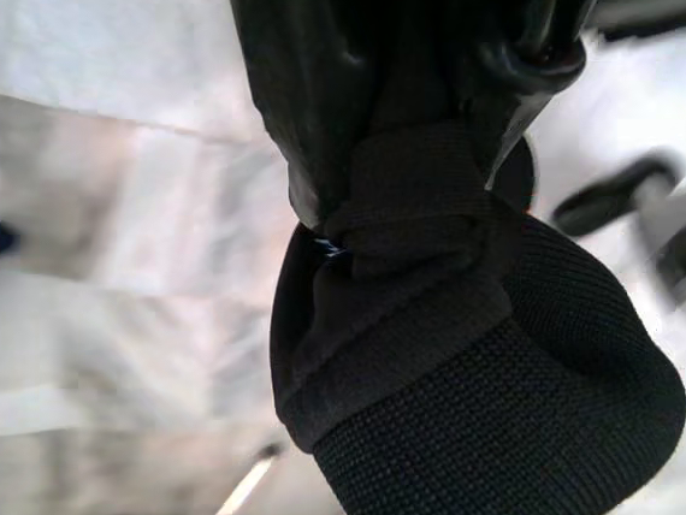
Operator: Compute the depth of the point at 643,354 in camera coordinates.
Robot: 8 cm
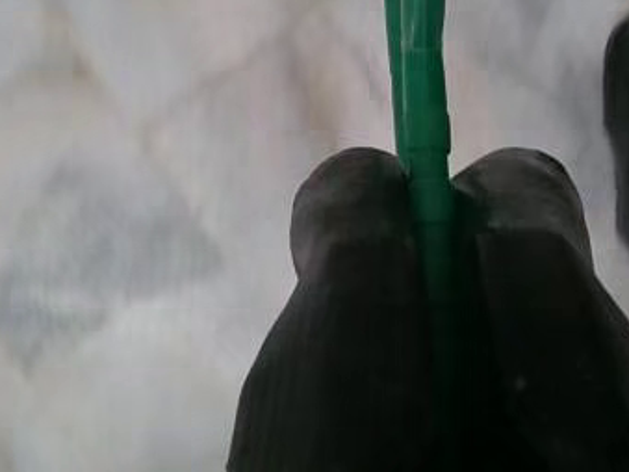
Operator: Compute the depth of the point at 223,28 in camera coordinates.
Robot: 60 cm
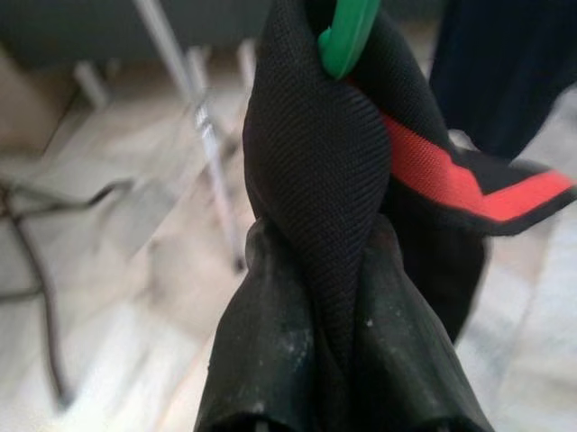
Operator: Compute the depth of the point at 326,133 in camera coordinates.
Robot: 6 cm
